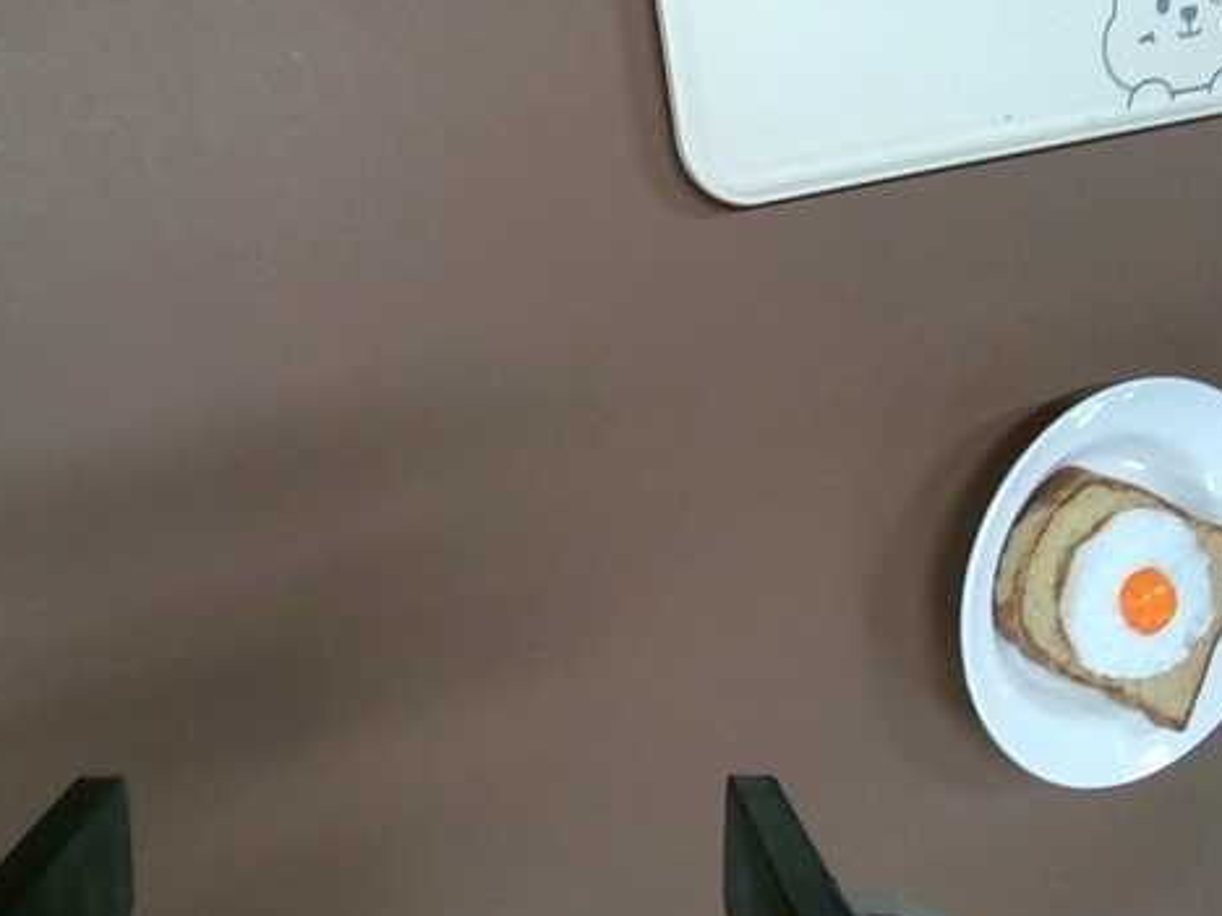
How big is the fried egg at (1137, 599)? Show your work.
Physical size ≈ 8.9 cm
Opposite edges: (1137, 510), (1137, 677)
Size in pixels = 677 - 510 = 167 px
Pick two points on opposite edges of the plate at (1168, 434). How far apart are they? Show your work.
Physical size ≈ 22.1 cm
Opposite edges: (1059, 784), (1193, 383)
Size in pixels = √((1193 - 1059)² + (784 - 383)²) = 423 px
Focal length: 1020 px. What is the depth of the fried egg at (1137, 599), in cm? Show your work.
Depth = focal length × physical size / size in pixels = 1020 × 8.9 / 167 = 54.4 cm
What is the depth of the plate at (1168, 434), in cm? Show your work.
Depth = focal length × physical size / size in pixels = 1020 × 22.1 / 423 = 53.3 cm
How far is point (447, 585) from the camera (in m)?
0.444
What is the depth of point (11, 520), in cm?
38.7
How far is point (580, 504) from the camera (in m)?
0.458
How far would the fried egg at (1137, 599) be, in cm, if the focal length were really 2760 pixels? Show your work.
Depth = focal length × physical size / size in pixels = 2760 × 8.9 / 167 = 147.1 cm
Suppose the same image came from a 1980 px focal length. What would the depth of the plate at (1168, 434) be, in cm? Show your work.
Depth = focal length × physical size / size in pixels = 1980 × 22.1 / 423 = 103.4 cm
